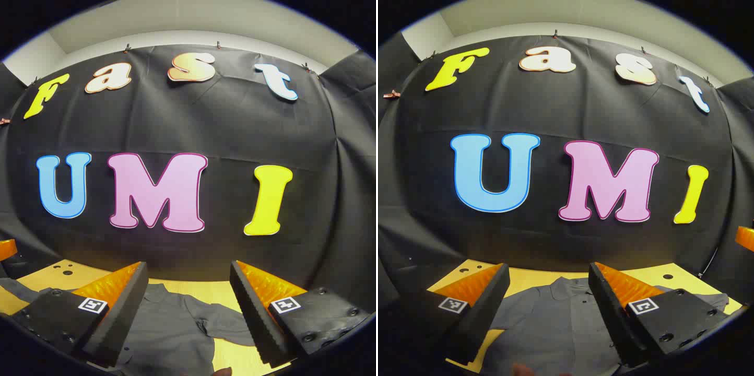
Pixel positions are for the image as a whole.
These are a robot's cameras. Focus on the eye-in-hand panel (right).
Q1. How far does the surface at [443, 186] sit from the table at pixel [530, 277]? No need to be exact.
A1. 55 centimetres.

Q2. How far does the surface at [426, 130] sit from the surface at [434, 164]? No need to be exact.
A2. 19 centimetres.

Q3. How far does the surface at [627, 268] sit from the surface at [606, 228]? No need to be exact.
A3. 28 centimetres.

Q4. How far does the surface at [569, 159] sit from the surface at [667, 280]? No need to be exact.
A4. 74 centimetres.

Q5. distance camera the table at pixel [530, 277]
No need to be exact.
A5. 59 centimetres.

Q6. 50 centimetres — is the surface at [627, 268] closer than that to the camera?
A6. No.

